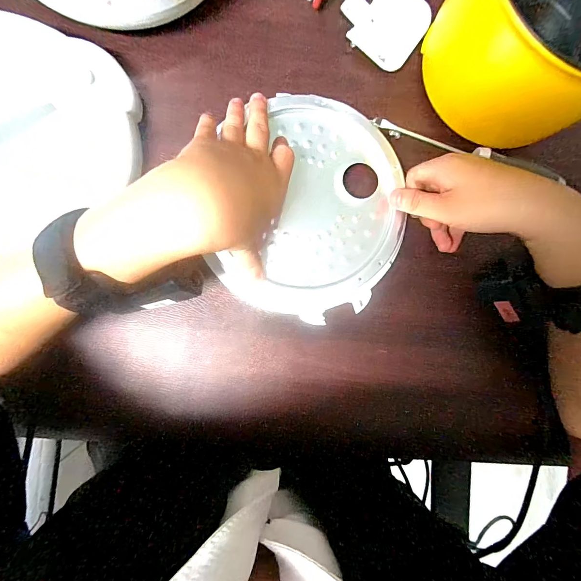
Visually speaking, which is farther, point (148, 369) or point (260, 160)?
point (148, 369)

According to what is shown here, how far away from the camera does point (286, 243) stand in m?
0.299

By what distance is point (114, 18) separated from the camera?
267mm

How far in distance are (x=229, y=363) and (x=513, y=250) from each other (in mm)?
268

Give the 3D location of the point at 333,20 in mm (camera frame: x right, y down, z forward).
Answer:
(42, -261, 319)

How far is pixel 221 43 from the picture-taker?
0.316 meters

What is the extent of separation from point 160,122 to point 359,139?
18.8 centimetres

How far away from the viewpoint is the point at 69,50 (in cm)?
27.1

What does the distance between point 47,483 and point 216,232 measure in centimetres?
40.9

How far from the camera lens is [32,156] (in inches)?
10.83

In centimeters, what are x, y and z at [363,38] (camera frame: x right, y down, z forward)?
(7.2, -24.6, 32.2)

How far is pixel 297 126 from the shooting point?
0.305 m

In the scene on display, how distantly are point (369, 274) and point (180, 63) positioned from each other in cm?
26.6

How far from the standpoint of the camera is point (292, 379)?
31.0 cm

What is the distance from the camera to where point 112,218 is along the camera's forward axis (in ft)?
0.613

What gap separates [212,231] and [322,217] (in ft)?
0.491

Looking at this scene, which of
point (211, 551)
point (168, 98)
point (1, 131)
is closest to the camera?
point (211, 551)

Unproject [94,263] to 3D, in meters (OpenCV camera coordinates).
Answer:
(-0.106, -0.015, 0.183)

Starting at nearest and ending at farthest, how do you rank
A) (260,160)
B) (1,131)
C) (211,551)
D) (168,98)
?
1. (211,551)
2. (260,160)
3. (1,131)
4. (168,98)

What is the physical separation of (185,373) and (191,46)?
0.306 meters

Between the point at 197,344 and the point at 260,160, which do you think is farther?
the point at 197,344

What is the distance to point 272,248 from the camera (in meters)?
0.300

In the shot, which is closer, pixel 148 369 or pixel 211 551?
pixel 211 551
